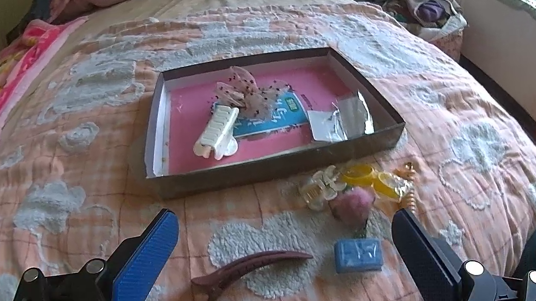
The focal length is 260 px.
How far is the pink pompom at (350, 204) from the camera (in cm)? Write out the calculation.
True size ≈ 3.8 cm
Opposite edges: (343, 223), (357, 187)
Size in pixels = √((357 − 343)² + (223 − 187)²) = 39 px
Distance from the camera = focal length × true size ÷ size in pixels = 260 × 3.8 ÷ 39 = 25.3 cm
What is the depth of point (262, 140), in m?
0.328
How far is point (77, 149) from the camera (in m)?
0.304
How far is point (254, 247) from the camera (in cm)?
23.6
